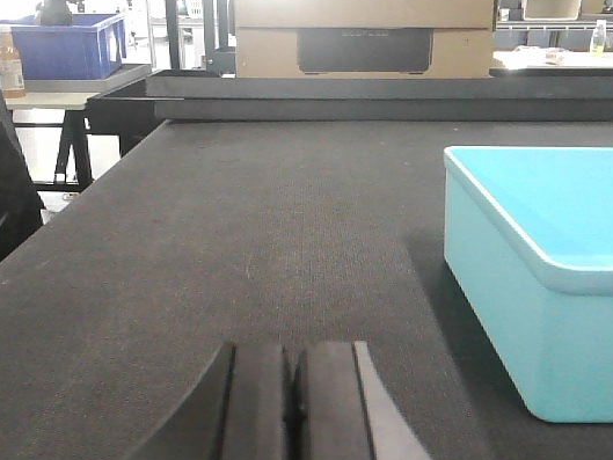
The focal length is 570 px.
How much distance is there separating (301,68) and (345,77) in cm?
8.2

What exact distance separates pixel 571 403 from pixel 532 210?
0.743 ft

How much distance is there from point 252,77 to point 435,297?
710mm

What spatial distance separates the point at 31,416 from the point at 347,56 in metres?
0.865

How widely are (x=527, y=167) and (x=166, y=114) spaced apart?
0.704 meters

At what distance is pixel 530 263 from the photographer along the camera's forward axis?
304mm

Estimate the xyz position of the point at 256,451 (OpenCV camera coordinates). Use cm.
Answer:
(-0.7, 3.0, 7.9)

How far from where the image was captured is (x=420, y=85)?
1013 mm

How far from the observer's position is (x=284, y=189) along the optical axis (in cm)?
69.2

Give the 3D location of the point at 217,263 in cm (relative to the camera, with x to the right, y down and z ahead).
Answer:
(-7.9, 3.0, 50.6)

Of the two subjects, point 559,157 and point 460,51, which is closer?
point 559,157

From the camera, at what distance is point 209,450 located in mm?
78

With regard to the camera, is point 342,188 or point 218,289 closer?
point 218,289

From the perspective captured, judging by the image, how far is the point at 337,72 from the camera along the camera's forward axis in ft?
3.459

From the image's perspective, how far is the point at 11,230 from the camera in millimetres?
914

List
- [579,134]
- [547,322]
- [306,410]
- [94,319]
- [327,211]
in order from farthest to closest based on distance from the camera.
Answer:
[579,134], [327,211], [94,319], [547,322], [306,410]

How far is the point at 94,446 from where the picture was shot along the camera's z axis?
0.305 metres

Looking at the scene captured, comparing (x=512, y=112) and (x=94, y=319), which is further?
(x=512, y=112)

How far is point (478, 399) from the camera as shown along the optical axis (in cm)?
34.6

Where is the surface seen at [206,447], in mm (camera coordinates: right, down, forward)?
(-14, 30, 78)

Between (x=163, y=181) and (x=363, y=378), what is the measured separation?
658mm

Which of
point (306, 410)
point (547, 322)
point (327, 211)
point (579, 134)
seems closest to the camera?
point (306, 410)

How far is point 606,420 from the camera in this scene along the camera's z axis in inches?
12.68
